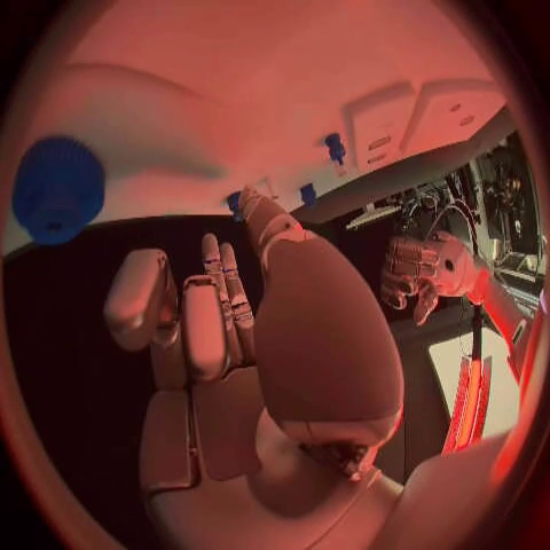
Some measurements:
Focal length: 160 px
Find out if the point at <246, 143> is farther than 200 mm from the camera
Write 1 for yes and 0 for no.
0
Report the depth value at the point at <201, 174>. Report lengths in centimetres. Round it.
About 10 cm.
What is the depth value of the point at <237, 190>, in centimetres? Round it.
About 14 cm.
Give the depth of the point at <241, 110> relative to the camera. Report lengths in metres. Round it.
About 0.06 m.
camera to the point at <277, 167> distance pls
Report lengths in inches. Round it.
About 5 in.
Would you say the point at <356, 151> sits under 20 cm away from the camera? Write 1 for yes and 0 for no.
1
